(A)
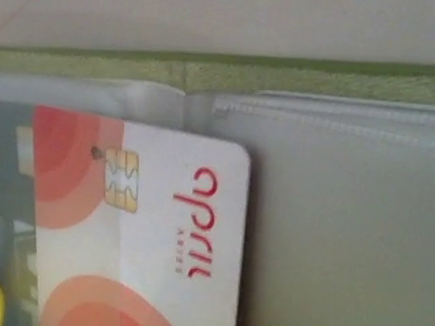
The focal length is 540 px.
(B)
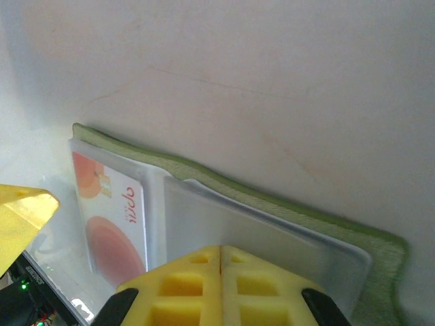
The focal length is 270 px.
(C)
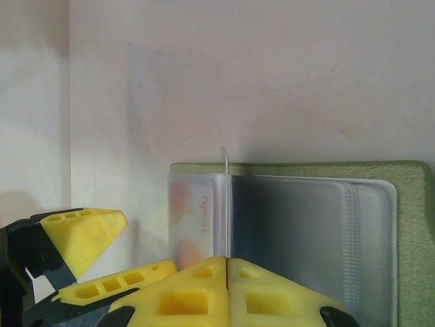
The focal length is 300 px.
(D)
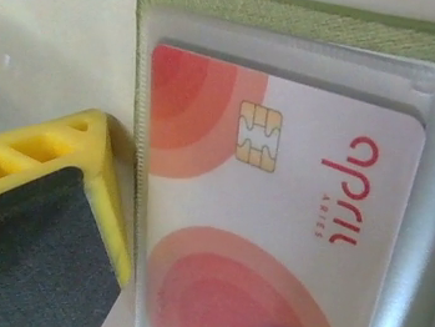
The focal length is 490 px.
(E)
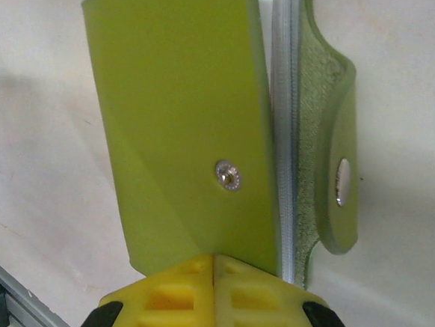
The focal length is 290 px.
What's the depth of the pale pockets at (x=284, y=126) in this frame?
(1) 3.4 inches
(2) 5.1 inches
1
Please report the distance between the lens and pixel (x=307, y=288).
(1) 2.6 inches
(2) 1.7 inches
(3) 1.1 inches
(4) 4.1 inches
4
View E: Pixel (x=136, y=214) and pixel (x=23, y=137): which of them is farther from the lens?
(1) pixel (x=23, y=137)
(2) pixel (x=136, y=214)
1
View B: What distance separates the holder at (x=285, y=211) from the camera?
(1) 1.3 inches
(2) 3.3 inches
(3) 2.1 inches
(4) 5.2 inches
2
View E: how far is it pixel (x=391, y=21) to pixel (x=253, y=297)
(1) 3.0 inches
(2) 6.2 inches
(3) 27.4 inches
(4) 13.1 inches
1
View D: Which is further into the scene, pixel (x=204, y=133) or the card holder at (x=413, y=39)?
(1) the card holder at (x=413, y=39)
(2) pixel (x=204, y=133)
2
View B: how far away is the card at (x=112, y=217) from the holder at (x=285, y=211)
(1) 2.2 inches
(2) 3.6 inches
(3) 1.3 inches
2
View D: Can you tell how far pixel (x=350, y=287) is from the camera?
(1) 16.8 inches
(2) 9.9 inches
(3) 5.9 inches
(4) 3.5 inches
4
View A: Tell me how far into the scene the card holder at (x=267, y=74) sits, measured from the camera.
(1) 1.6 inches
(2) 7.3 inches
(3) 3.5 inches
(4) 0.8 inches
3
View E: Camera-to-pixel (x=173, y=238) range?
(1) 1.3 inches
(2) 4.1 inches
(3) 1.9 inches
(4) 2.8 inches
2
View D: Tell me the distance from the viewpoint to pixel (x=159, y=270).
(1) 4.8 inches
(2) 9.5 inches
1
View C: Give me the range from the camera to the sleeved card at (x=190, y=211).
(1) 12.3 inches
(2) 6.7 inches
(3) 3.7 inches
2
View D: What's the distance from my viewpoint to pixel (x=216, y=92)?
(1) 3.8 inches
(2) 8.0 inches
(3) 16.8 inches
1
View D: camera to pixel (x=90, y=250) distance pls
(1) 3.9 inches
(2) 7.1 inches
1
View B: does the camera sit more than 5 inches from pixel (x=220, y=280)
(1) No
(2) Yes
1
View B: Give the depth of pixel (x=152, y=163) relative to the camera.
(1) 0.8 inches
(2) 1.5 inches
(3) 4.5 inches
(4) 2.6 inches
3
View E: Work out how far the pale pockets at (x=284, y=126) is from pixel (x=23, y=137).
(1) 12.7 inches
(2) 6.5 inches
2
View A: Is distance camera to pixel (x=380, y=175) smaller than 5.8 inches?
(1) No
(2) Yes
2
